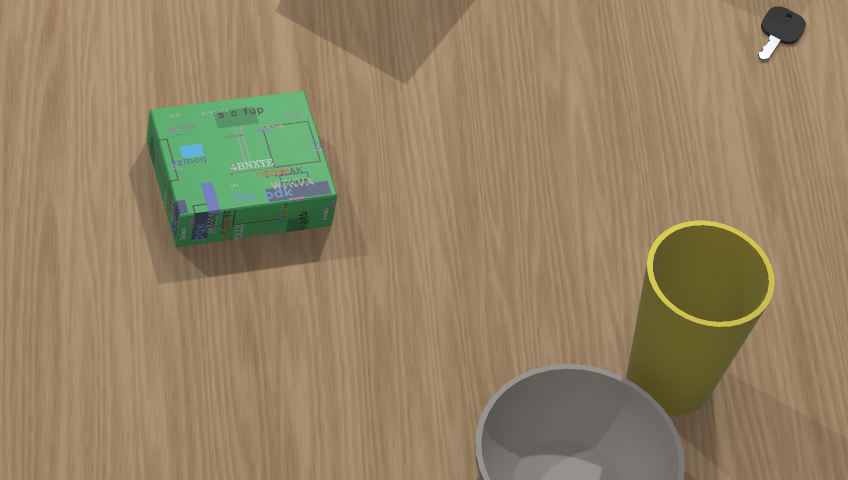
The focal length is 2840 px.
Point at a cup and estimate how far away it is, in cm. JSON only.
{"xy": [704, 289], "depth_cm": 150.2}
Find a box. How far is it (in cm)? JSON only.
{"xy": [240, 168], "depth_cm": 153.4}
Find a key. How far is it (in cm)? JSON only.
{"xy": [780, 29], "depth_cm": 168.7}
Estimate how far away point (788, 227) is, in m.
1.602
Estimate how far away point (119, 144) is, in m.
1.568
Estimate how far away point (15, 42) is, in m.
1.600
